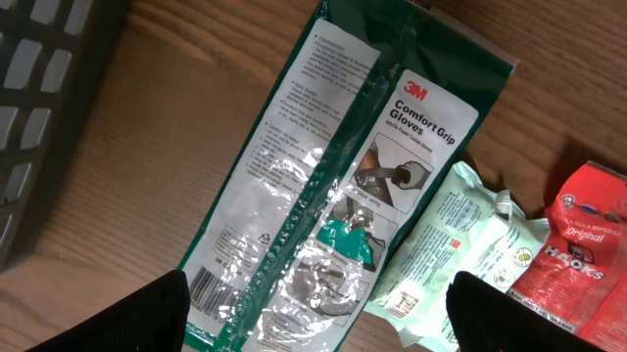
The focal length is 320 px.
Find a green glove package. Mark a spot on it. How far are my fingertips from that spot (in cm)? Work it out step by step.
Where the fingertips would meet: pixel (312, 288), depth ~ 9.5 cm
Green glove package: pixel (386, 91), depth ~ 21.1 cm
Forward = object depth - fingertip depth = 21.1 - 9.5 = 11.6 cm
Right of the fingertips ~ 4.8 cm
Down from the fingertips ~ -9.0 cm
Total distance = sqrt(forward**2 + right**2 + down**2) = sqrt(11.6**2 + 4.8**2 + (-9.0)**2) = 15.4 cm
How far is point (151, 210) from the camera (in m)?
0.245
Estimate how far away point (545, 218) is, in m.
0.222
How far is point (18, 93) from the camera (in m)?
0.168
